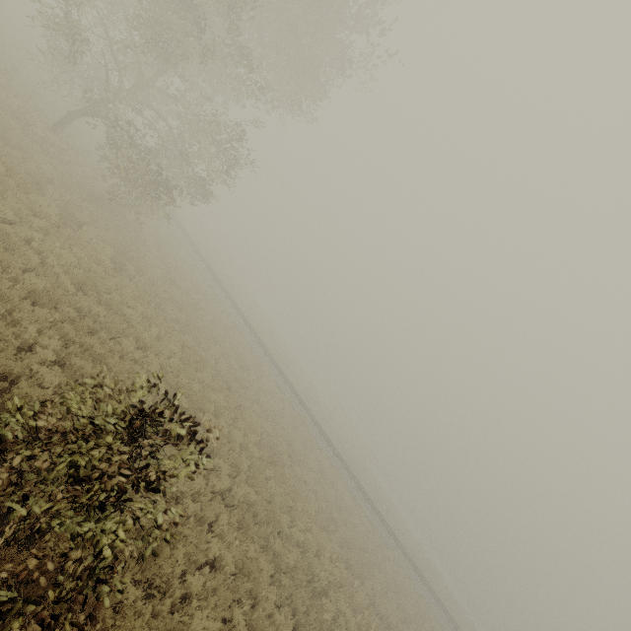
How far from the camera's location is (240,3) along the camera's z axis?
451 inches

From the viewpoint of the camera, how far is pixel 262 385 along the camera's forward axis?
816 inches

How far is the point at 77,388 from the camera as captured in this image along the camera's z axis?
437cm

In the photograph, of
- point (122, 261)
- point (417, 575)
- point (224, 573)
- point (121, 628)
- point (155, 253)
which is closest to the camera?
point (121, 628)

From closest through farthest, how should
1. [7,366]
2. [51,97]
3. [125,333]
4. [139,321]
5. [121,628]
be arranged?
[121,628] < [7,366] < [125,333] < [139,321] < [51,97]

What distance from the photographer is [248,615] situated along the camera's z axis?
289 inches

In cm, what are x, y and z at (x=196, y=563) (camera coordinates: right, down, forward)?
(-263, 549, 699)

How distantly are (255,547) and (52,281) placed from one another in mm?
8964

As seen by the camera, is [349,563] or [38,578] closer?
[38,578]

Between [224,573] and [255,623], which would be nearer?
[255,623]

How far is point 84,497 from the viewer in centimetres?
366

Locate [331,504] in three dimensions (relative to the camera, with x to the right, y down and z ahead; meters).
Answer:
(0.93, 10.84, 18.11)

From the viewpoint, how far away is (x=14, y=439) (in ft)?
13.0

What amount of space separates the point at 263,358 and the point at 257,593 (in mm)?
20621

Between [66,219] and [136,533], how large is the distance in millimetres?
10631

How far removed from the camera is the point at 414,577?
82.4ft

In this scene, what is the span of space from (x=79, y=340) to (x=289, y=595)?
351 inches

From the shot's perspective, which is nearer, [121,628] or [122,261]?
[121,628]

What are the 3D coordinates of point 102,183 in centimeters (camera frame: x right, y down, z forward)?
(-1190, -734, 1759)

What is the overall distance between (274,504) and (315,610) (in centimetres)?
324

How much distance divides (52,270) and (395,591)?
71.8 feet

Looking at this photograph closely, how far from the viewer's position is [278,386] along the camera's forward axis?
1043 inches
